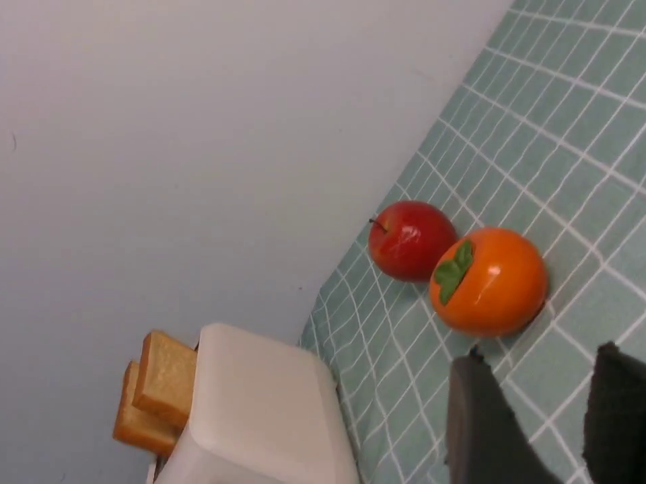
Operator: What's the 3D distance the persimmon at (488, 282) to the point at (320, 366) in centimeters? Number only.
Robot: 31.6
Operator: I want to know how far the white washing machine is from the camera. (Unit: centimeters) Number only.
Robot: Can't see any white washing machine
